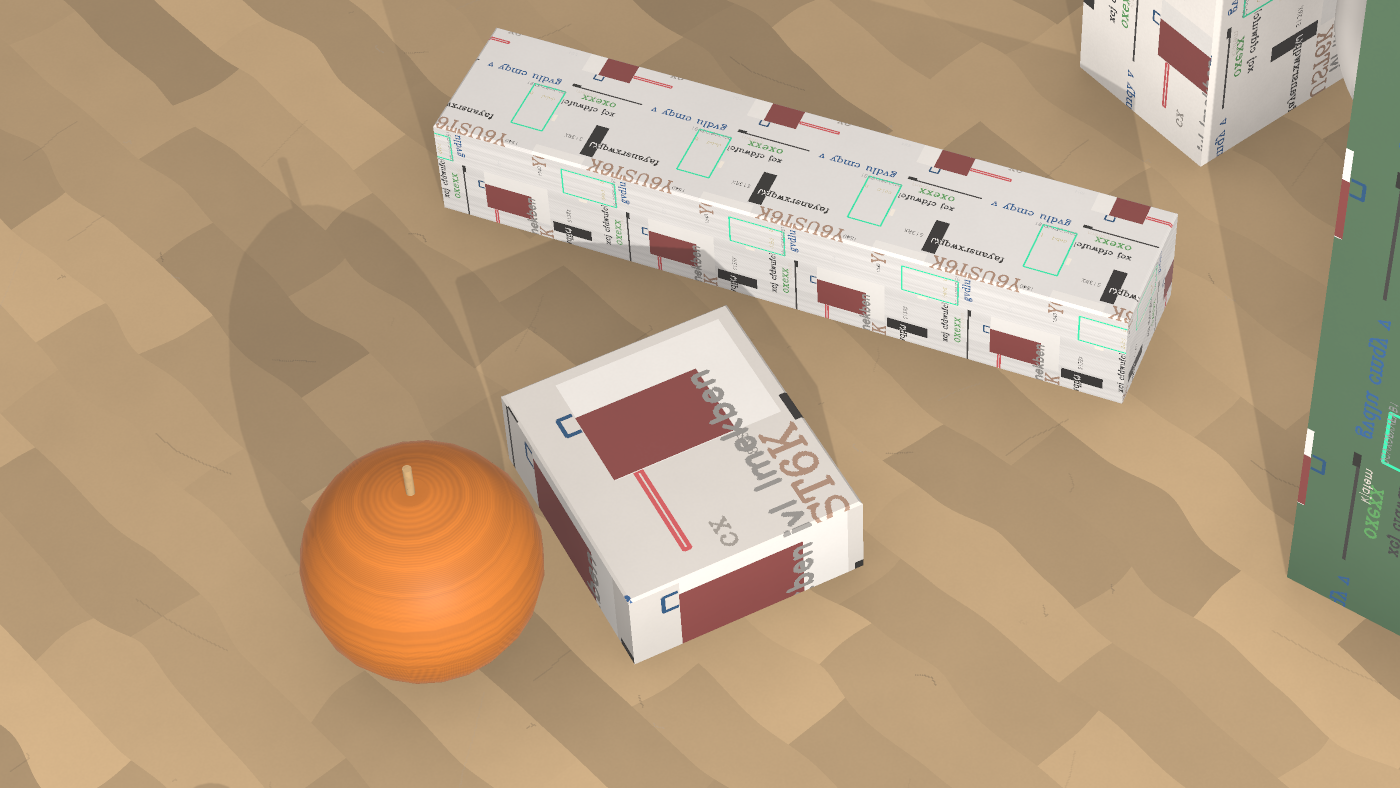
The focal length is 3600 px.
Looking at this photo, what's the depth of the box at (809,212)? Roughly 1055 millimeters from the viewpoint.
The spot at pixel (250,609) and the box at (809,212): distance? ~199 millimeters
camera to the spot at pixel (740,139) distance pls It's about 1075 millimeters away.
